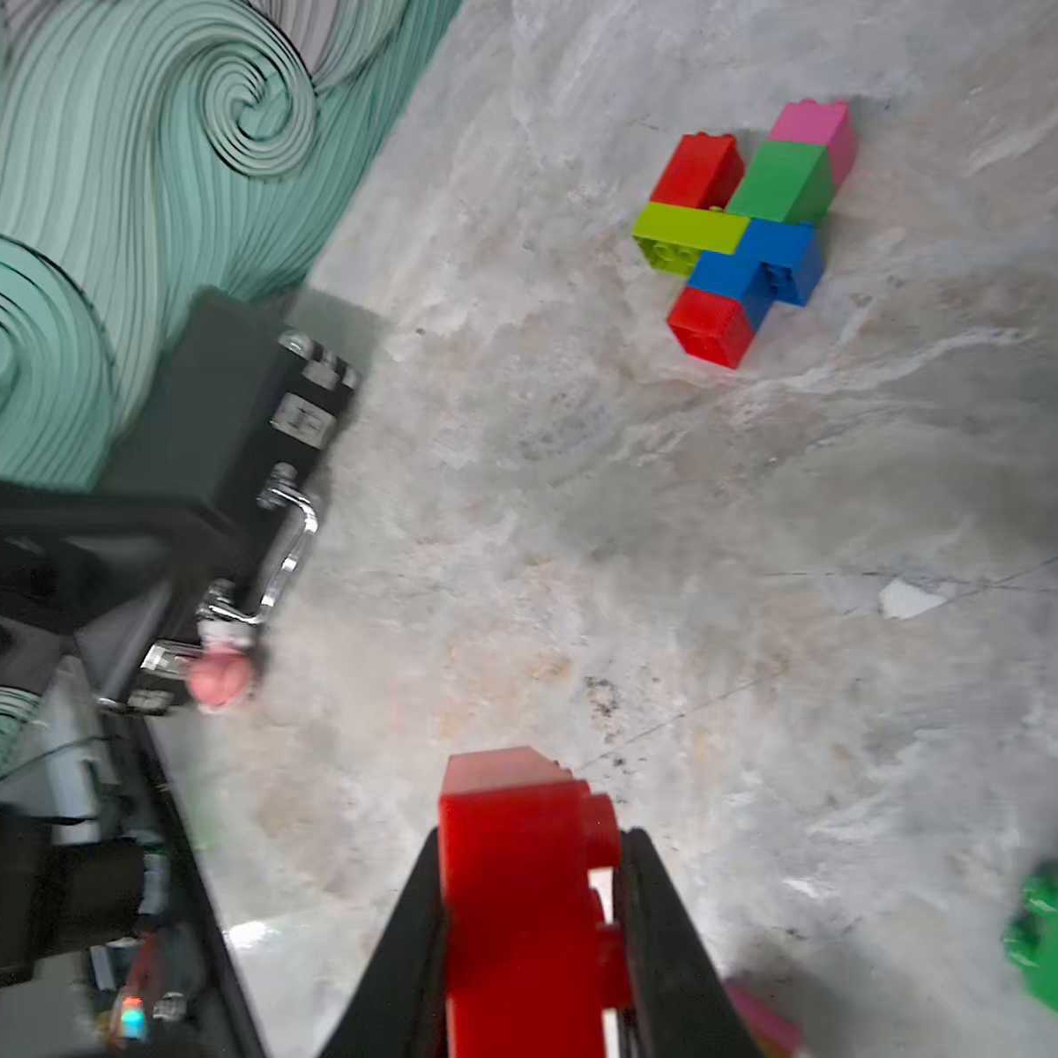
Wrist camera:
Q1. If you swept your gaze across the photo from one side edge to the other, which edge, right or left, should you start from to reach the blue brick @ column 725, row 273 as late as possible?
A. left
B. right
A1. A

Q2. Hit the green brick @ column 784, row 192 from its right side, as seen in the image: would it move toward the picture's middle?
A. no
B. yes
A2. B

